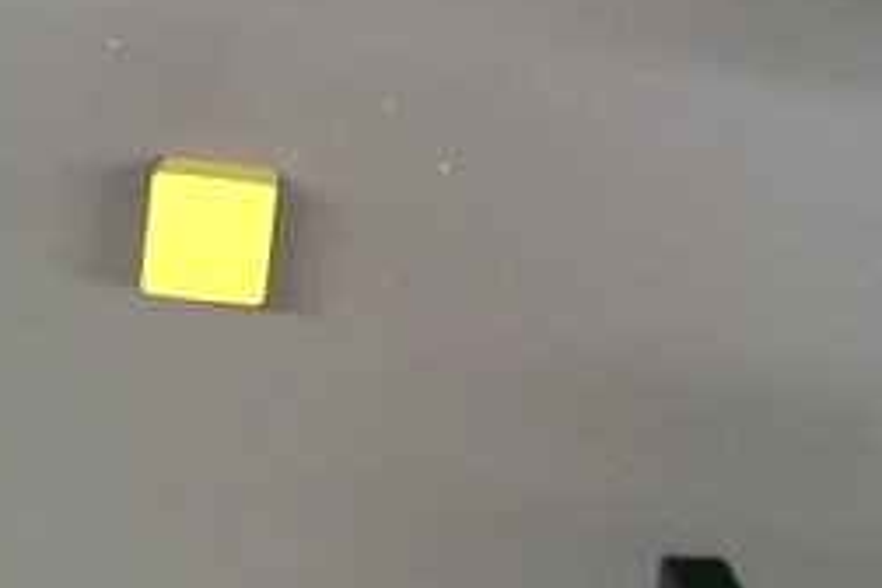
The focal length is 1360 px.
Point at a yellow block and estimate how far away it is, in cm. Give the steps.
Location: (215, 232)
Opposite edges: (202, 304), (218, 161)
Span in the image = √((218 - 202)² + (304 - 161)²) = 144 px
Actual span ≈ 5.7 cm
Depth = focal length × actual span / span in the image = 1360 × 5.7 / 144 = 53.8 cm
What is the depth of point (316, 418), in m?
0.60
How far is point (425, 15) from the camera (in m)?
0.58
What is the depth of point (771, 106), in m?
0.59
